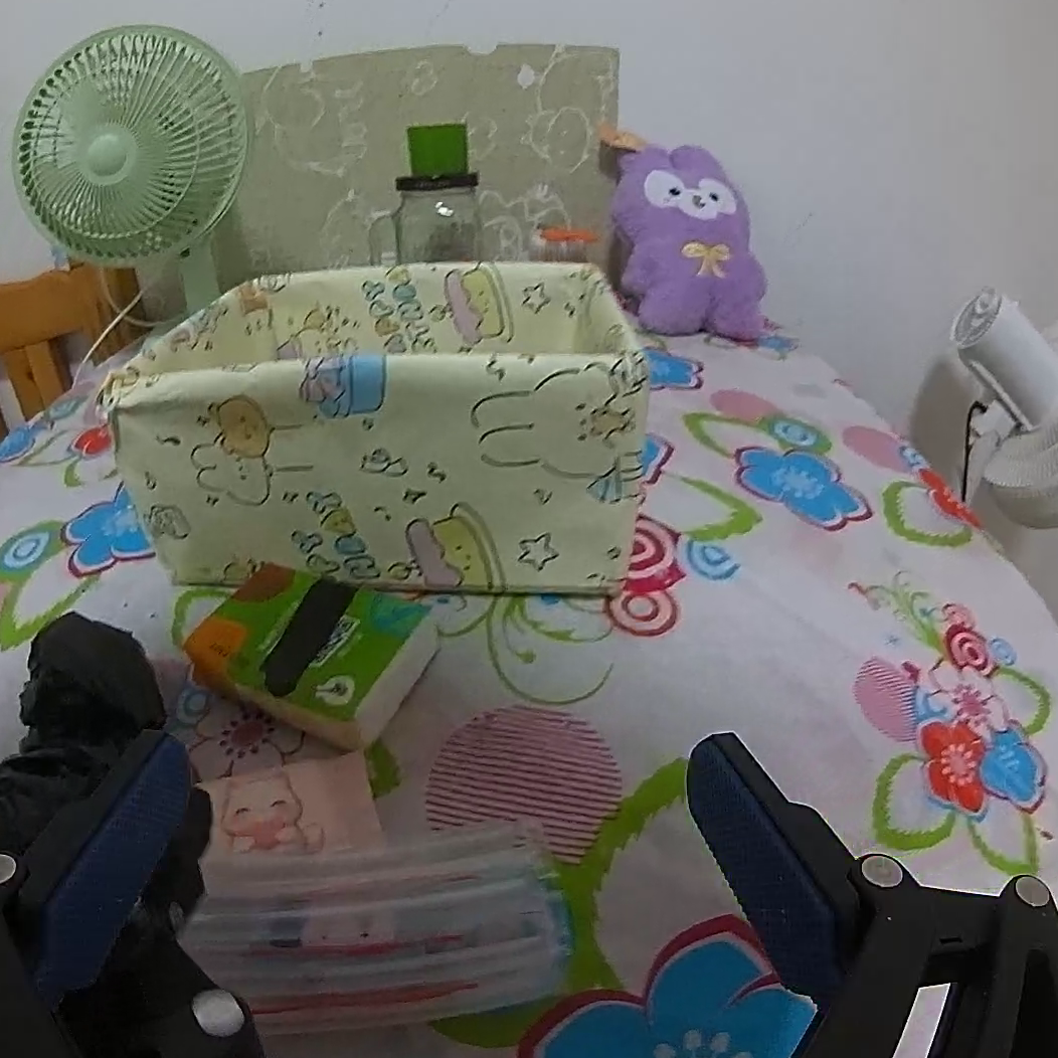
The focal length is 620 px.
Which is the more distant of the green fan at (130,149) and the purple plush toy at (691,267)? the purple plush toy
